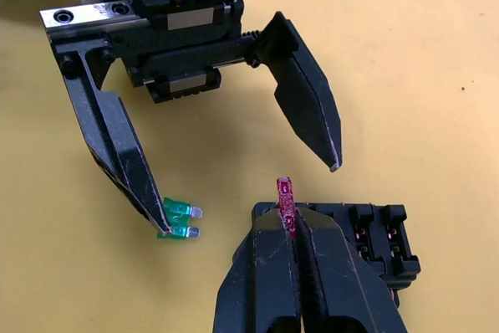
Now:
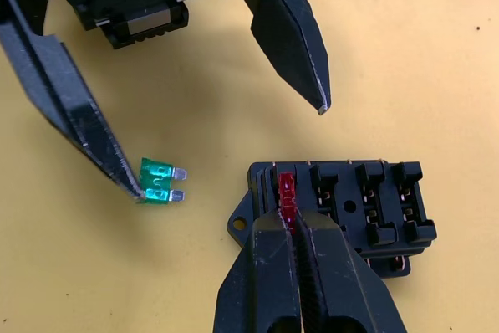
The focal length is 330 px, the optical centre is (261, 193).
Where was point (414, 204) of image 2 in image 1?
[400, 242]
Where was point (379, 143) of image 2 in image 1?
[374, 189]
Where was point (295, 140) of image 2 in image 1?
[298, 186]
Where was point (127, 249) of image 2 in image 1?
[148, 277]
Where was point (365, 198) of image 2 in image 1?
[357, 235]
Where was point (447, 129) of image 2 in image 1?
[437, 177]
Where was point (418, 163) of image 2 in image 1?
[402, 206]
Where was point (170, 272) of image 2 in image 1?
[184, 299]
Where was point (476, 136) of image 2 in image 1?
[464, 184]
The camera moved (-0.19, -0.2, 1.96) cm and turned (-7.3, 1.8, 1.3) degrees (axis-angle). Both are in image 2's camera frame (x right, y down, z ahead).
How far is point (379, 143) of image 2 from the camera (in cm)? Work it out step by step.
Same point in image 1: (374, 189)
Lens distortion: small
With the camera's turn undone = (374, 189) rotated by (7.3, -1.8, -1.3) degrees = (363, 144)
Parallax in x = 363 − 379 = -16 px
Pixels from centre = 363 − 261 = 102 px
Depth = (focal length × move right − pixels from centre × move ahead) / parallax = (330 × (-0.19) − 102 × 1.96) / (-16) = (-62.7 − 199.92) / (-16) = -262.62 / (-16) = 16.4 cm
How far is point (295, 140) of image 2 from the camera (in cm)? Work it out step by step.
Same point in image 1: (298, 186)
Lens distortion: small
With the camera's turn undone = (298, 186) rotated by (7.3, -1.8, -1.3) degrees = (287, 143)
Parallax in x = 287 − 295 = -8 px, too small to triangulate
Depth by eye ≈ 15.4 cm
